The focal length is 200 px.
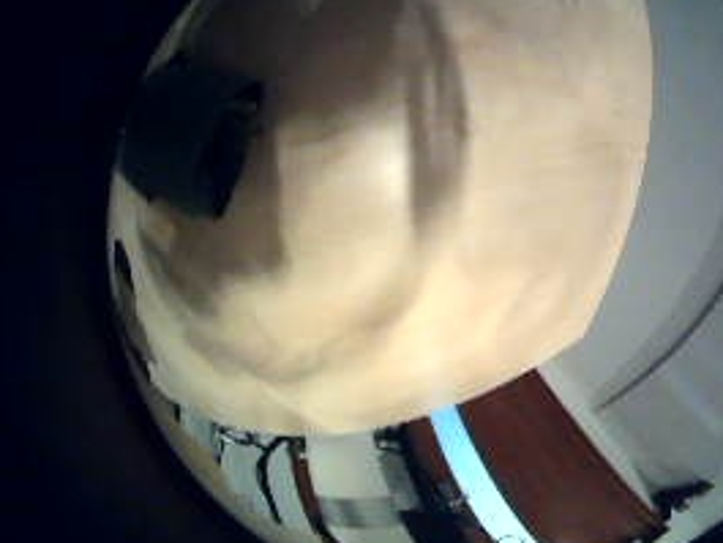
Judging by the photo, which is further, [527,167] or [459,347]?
[459,347]

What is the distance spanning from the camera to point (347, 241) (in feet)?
0.249

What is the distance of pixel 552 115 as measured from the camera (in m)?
0.037

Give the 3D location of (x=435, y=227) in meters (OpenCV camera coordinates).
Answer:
(0.026, -0.016, 0.071)

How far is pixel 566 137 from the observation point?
4.0 centimetres

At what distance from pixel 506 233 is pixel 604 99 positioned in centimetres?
8.4

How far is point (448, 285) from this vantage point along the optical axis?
8.7cm

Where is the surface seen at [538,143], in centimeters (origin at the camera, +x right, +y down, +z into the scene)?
(5.9, -4.8, 4.5)

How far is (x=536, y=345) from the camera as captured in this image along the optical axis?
0.434 feet

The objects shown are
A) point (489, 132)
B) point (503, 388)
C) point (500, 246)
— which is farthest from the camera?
point (503, 388)

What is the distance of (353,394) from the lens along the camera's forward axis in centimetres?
14.7

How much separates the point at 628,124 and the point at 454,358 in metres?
0.185

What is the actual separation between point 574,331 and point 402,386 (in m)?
0.182

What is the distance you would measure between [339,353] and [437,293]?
0.063m

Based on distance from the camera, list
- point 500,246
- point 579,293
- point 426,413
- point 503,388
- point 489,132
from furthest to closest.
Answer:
point 503,388, point 426,413, point 579,293, point 500,246, point 489,132

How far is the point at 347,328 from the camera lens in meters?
0.103

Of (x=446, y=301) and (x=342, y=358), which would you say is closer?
(x=446, y=301)

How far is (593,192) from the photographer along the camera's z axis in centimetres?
5.0

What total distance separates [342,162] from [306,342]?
0.282 ft

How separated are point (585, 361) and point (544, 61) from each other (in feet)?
4.177

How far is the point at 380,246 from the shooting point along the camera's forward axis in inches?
3.02

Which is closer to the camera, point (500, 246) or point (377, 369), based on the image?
point (500, 246)

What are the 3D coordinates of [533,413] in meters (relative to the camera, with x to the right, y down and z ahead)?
(0.897, 0.984, 0.864)
